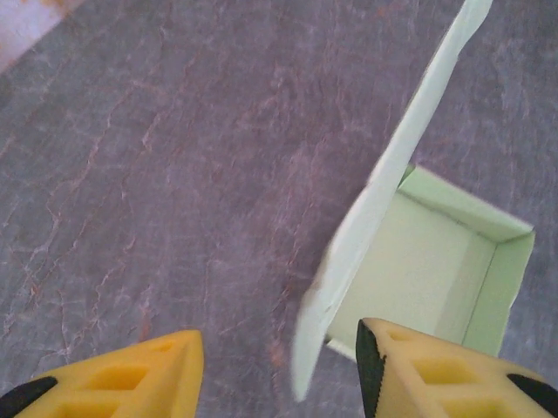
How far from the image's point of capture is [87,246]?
0.269 metres

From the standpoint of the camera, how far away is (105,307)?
25.6 centimetres

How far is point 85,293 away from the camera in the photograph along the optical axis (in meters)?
0.258

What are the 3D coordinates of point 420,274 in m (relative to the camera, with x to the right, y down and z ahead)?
(0.119, 0.053, 0.279)

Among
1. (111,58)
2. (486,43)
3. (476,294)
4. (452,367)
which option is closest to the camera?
(452,367)

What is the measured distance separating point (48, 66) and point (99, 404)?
36.0 cm

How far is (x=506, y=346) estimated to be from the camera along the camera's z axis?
0.267 metres

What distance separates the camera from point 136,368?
0.069 meters

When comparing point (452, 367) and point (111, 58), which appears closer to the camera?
point (452, 367)

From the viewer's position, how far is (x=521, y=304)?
0.916ft

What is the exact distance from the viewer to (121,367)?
0.227ft

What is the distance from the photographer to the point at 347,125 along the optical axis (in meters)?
0.322

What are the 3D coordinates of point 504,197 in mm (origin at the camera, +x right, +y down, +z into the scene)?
(209, -11, 309)

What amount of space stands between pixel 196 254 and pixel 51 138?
0.546 ft

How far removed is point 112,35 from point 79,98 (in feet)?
0.255

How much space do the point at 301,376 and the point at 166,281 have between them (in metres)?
0.123

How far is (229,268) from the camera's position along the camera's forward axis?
10.69 inches

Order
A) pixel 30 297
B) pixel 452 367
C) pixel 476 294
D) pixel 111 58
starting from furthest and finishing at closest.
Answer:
pixel 111 58, pixel 476 294, pixel 30 297, pixel 452 367

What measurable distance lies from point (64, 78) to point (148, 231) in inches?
6.80

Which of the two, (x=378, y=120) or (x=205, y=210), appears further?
(x=378, y=120)

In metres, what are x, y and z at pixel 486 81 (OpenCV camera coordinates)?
(0.219, -0.133, 0.351)

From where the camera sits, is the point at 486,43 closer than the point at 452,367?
No

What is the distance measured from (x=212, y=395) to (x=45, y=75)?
1.039 ft
